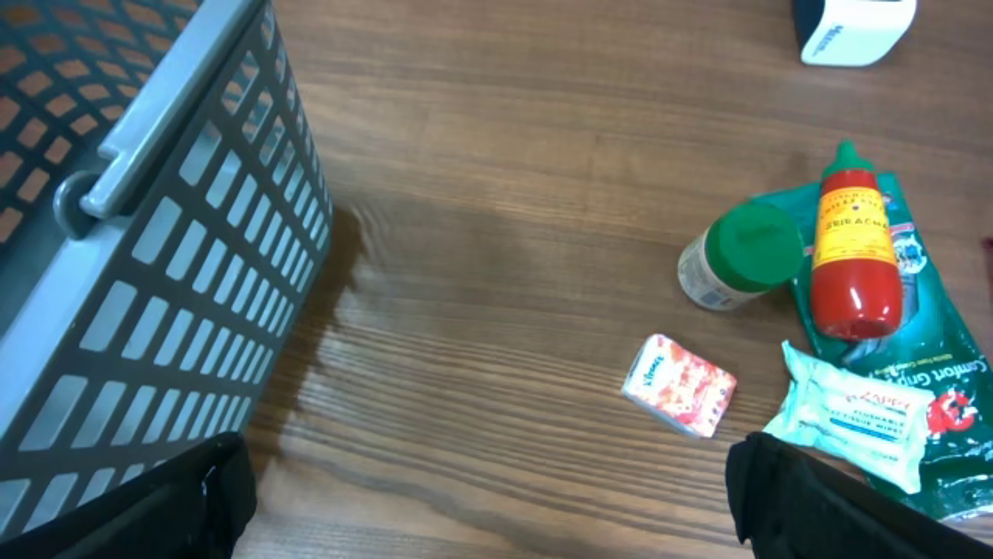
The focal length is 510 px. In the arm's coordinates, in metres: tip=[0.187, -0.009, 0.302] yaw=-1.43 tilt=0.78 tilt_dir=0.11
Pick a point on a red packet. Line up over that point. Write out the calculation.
Red packet: pixel (677, 385)
Where the gripper would land: (479, 449)
Gap right in the picture ≈ 0.153 m
Gap up in the picture ≈ 0.049 m
Picture right, in the arm's axes = (cos(yaw), sin(yaw)) = (cos(-1.43), sin(-1.43)) = (0.140, -0.990)
Picture up, in the arm's axes = (-sin(yaw), cos(yaw)) = (0.990, 0.140)
Move = gap right · picture right + gap up · picture up = 0.153 · (0.140, -0.990) + 0.049 · (0.990, 0.140) = (0.070, -0.145) m
New position = tip + move = (0.187, -0.009) + (0.070, -0.145) = (0.257, -0.154) m
Length of the move = √(0.070² + (-0.145)²) = 0.161 m
Already lined up (within 0.02 m)? 0.161 ≥ 0.02, so no
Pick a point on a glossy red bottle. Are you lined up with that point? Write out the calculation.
Glossy red bottle: pixel (857, 289)
Where the gripper would land: (479, 449)
Gap right in the picture ≈ 0.290 m
Gap up in the picture ≈ 0.121 m
Picture right, in the arm's axes = (cos(yaw), sin(yaw)) = (cos(-1.43), sin(-1.43)) = (0.140, -0.990)
Picture up, in the arm's axes = (-sin(yaw), cos(yaw)) = (0.990, 0.140)
Move = gap right · picture right + gap up · picture up = 0.290 · (0.140, -0.990) + 0.121 · (0.990, 0.140) = (0.160, -0.270) m
New position = tip + move = (0.187, -0.009) + (0.160, -0.270) = (0.347, -0.279) m
Length of the move = √(0.160² + (-0.270)²) = 0.314 m
Lined up (within 0.02 m)? 0.314 ≥ 0.02, so no
